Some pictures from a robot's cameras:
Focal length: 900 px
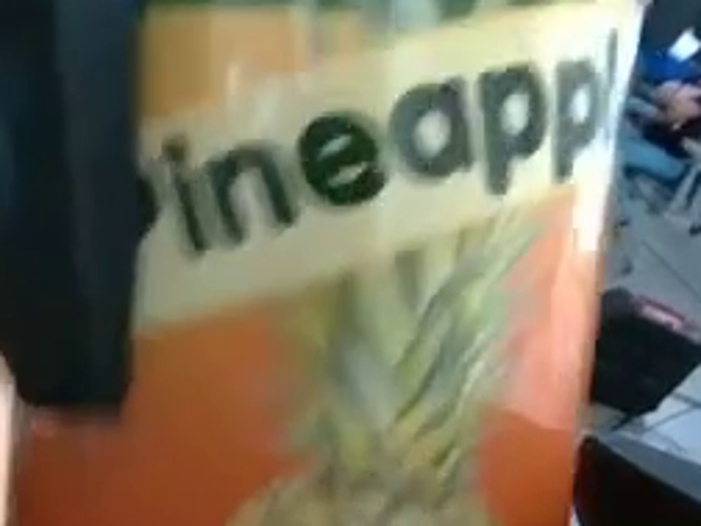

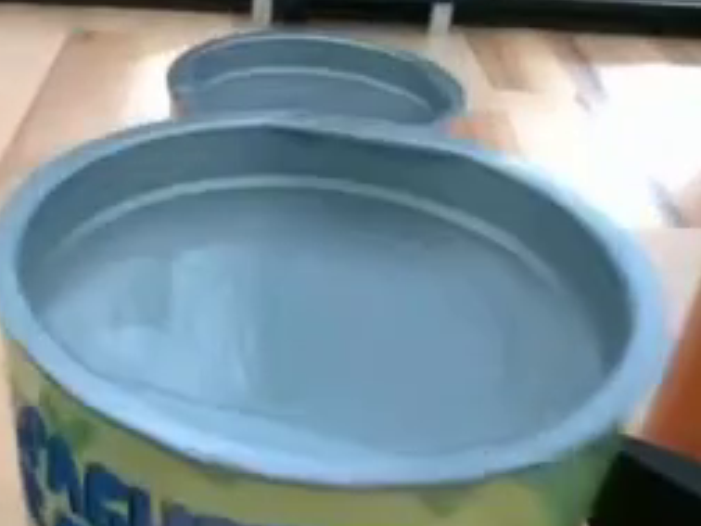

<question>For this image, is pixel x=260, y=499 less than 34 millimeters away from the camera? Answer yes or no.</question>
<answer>No</answer>
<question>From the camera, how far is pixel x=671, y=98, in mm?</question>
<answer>Around 502 millimeters.</answer>
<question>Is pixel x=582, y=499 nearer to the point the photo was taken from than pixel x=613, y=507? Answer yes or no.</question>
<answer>Yes</answer>
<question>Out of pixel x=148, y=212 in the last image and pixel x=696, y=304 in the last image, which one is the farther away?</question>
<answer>The more distant is pixel x=696, y=304 in the last image.</answer>
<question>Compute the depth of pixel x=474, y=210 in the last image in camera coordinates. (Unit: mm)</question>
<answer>I'd say 106 millimeters.</answer>
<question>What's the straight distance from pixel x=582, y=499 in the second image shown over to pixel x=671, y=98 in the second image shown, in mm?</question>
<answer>They're about 458 millimeters apart.</answer>
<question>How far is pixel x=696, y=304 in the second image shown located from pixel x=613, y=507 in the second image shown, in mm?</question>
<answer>42 millimeters</answer>
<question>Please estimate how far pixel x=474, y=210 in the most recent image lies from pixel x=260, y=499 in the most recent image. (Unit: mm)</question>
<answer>About 52 millimeters apart.</answer>
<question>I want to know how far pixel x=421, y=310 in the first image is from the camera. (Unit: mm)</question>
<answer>Maybe 80 millimeters.</answer>
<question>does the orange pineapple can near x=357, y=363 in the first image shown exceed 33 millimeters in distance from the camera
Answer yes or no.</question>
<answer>Yes</answer>
